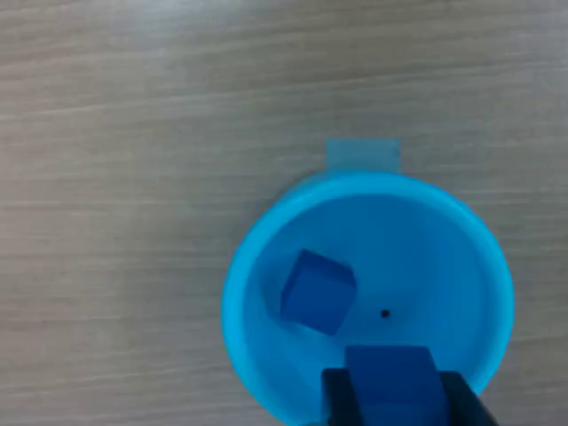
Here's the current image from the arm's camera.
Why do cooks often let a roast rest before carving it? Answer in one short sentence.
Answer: Resting helps the meat keep its juices when it is cut.
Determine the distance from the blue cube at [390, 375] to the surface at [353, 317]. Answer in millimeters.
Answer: around 109 mm
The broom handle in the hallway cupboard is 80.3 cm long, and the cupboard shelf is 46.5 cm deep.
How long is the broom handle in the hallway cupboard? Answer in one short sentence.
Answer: The broom handle is 80.3 cm long.
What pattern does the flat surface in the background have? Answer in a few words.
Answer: Streaky wood grain
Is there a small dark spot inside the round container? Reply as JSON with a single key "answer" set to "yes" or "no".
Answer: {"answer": "yes"}
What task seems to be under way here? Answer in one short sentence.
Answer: Blue cubes seem to be being put into a round blue container.
